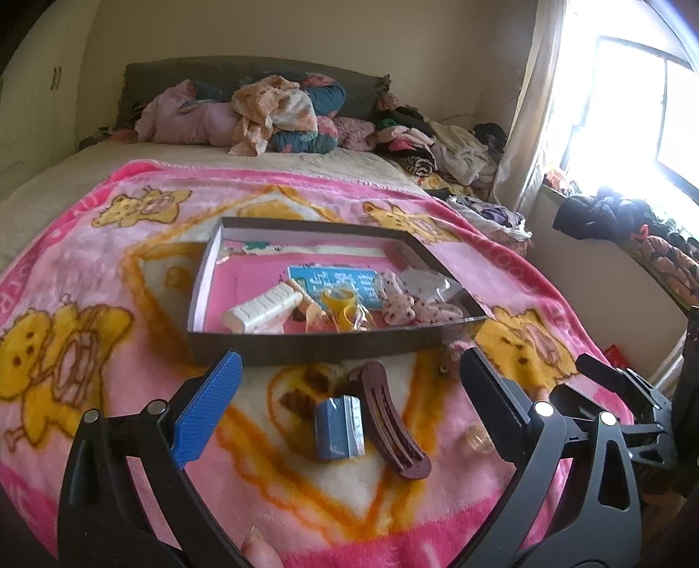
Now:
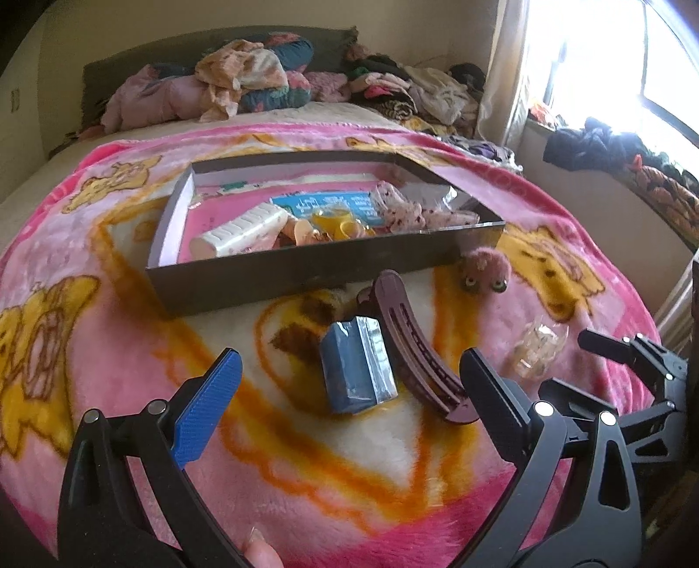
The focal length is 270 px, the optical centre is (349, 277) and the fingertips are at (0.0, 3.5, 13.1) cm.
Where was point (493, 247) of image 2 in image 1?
[471, 340]
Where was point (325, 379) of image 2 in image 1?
[315, 434]
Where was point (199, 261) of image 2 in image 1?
[230, 334]
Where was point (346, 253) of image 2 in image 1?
[344, 341]
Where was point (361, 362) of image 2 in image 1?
[343, 427]
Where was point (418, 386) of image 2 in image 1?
[384, 447]
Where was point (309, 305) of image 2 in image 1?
[310, 375]
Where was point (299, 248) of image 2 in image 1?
[308, 335]
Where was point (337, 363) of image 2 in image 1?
[325, 425]
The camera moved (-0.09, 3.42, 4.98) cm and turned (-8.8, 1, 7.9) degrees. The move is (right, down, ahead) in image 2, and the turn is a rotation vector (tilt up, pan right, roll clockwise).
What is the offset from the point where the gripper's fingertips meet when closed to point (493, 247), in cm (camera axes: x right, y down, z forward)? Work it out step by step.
In image 1: (471, 340)
Lens distortion: too large to triangulate
Estimated depth ≈ 24.3 cm
Right of the camera ≈ 14.6 cm
Down from the camera ≈ -3.0 cm
Offset = (right, down, depth) - fingertips = (14.6, -3.0, 24.3) - (0.0, 3.5, 13.1) = (14.6, -6.5, 11.2) cm
If I closed now, would that point be between the fingertips? no
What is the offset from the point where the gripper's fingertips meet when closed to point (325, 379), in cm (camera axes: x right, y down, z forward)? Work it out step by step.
In image 1: (315, 434)
Lens distortion: too large to triangulate
Estimated depth ≈ 12.8 cm
Right of the camera ≈ -1.2 cm
Down from the camera ≈ 5.1 cm
Offset = (right, down, depth) - fingertips = (-1.2, 5.1, 12.8) - (0.0, 3.5, 13.1) = (-1.2, 1.6, -0.3) cm
If I closed now, would that point be between the fingertips? maybe
